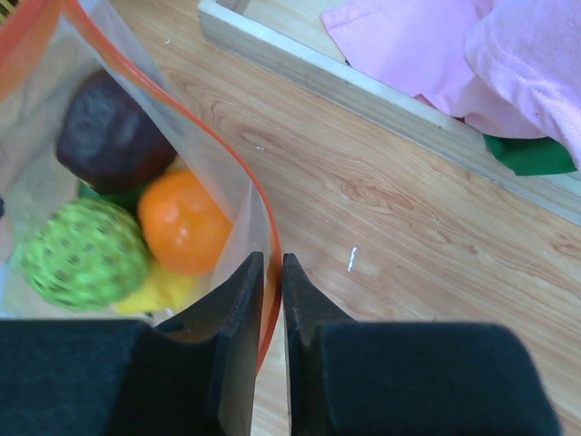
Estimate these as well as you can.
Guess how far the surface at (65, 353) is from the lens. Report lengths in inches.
approx. 1.2 in
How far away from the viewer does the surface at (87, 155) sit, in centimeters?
approx. 21.8 cm
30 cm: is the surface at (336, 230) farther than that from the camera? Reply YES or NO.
YES
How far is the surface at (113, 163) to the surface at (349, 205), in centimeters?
approx. 24.2 cm
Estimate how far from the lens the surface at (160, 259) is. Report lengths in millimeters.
approx. 234 mm
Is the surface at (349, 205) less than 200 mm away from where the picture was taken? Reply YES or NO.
NO
